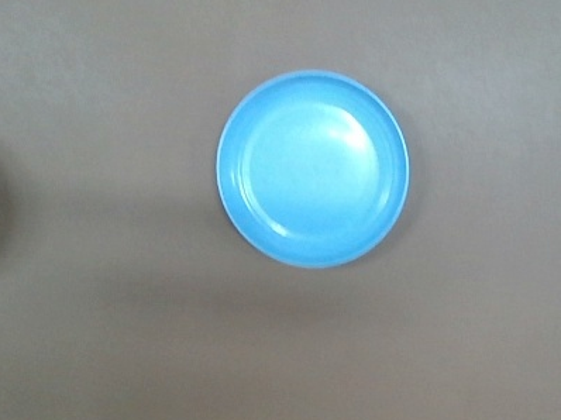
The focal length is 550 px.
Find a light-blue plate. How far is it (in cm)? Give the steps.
Pixel: (313, 161)
Opposite edges: (313, 71), (313, 267)
Size in pixels = 267 - 71 = 196 px
Physical size ≈ 20.1 cm
Distance = focal length · physical size / size in pixels = 550 · 20.1 / 196 = 56.4 cm
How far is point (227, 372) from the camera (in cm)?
62.7
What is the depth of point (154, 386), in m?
0.64
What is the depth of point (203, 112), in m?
0.57
